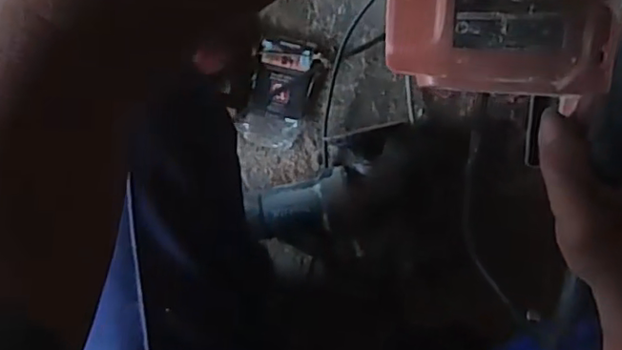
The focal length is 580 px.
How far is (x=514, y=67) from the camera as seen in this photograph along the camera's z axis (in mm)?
340

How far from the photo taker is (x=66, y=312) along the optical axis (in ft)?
0.627

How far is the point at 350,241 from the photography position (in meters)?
0.708

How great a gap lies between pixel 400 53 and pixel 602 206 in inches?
5.63

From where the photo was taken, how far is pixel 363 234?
70.6cm

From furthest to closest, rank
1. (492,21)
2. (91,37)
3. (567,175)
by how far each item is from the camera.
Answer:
(492,21)
(567,175)
(91,37)

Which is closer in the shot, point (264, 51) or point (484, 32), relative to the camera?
point (484, 32)

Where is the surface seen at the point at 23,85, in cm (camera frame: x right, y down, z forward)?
(-9.4, -2.9, 19.1)

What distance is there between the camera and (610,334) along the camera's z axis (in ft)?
1.055

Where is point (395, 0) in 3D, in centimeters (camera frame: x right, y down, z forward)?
(5.0, -10.4, 34.8)

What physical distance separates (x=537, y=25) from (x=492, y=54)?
28mm

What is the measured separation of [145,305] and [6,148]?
25.1cm

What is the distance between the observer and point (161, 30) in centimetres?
23.4

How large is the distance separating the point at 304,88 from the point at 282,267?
0.220 m

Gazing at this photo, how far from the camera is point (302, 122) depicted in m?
0.710

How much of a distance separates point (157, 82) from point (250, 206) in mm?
292

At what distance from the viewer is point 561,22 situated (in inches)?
12.63

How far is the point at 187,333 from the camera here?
0.426 metres

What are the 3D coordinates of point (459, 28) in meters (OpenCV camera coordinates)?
(0.085, -0.084, 0.334)

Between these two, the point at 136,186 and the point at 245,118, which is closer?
the point at 136,186

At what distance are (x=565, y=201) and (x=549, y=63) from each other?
87 millimetres

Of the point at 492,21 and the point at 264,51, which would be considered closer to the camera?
the point at 492,21

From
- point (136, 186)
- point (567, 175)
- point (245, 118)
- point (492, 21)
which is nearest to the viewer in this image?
point (567, 175)
